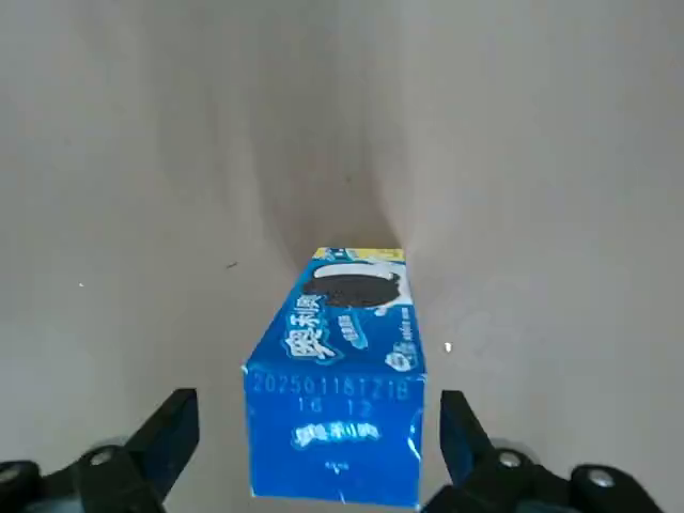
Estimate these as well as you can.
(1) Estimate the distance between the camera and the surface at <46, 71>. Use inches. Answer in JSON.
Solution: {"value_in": 11.2}
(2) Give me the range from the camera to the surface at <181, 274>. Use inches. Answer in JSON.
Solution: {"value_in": 12.6}
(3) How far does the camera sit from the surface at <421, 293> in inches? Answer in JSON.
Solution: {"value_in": 12.1}
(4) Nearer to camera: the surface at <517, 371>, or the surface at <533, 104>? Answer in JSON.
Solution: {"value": "surface at <533, 104>"}
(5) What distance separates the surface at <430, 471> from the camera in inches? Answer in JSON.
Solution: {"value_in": 14.1}
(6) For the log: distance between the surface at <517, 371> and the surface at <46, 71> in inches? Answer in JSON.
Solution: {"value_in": 15.9}
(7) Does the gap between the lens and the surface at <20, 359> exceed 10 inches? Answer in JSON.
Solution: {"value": true}
